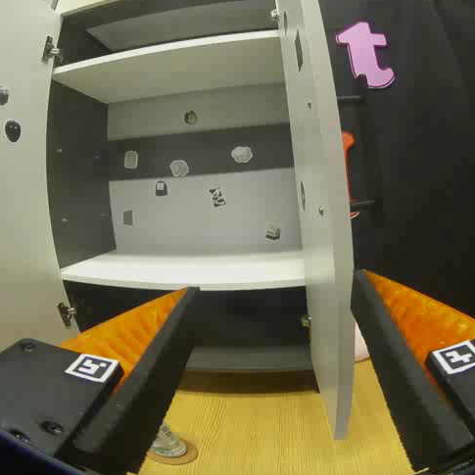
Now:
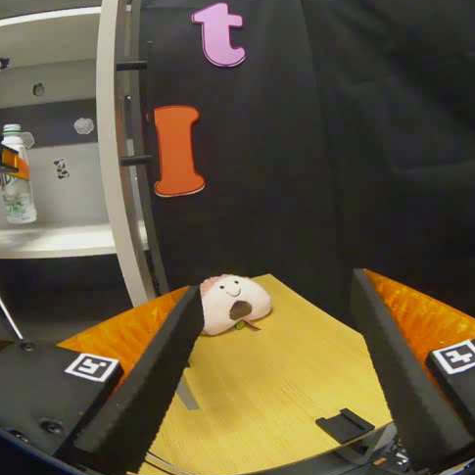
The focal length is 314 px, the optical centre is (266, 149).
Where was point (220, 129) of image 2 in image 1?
[379, 154]
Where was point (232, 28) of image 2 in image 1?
[377, 48]
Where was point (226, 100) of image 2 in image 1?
[381, 124]
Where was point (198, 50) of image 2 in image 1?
[348, 73]
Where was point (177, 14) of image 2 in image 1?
hidden
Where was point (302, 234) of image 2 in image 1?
[454, 261]
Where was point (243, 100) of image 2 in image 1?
[399, 122]
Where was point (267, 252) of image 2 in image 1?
[418, 280]
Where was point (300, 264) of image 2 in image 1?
[448, 292]
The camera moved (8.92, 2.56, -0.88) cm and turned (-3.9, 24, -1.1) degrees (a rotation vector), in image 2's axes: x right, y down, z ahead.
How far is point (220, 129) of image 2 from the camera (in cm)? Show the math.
Match in image 1: (379, 154)
Lens distortion: too large to triangulate
Depth by eye ≈ 102.8 cm
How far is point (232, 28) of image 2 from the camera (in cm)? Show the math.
Match in image 1: (377, 48)
Lens distortion: too large to triangulate
Depth by eye ≈ 106.5 cm
